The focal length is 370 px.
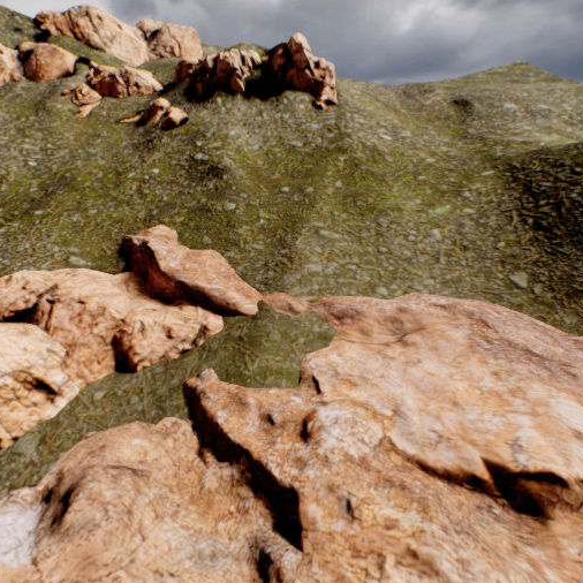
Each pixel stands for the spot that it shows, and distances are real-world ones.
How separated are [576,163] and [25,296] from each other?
4818cm

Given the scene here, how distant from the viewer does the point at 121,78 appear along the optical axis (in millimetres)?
65636

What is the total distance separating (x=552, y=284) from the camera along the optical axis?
2835 centimetres

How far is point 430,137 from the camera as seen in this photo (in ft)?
173

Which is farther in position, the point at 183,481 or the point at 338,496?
the point at 183,481

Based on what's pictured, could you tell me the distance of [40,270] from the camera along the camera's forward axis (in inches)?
1351

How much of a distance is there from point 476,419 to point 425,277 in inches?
542

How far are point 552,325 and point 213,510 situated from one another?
24392mm

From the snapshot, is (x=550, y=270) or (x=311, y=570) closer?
(x=311, y=570)

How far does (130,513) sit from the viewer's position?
14262mm

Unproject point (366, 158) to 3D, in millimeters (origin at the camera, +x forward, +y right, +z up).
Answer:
(44474, 8819, 15896)

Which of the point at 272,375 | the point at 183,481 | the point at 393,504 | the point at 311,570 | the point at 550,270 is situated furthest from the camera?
the point at 550,270

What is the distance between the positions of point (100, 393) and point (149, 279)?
11.0 m

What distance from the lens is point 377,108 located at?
5767cm

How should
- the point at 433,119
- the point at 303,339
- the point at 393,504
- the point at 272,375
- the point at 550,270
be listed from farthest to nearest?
the point at 433,119 → the point at 550,270 → the point at 303,339 → the point at 272,375 → the point at 393,504

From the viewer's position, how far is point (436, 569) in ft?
39.8

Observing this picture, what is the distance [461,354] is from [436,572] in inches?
517

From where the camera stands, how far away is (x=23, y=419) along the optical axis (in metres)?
22.9

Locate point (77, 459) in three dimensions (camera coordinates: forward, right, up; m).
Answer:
(17.90, -10.79, -8.42)

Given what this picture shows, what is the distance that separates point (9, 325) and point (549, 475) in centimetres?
3407

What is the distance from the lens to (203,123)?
51.7 m

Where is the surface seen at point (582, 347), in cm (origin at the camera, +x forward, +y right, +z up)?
(2321, 1703, -326)

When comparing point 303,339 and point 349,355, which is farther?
point 303,339
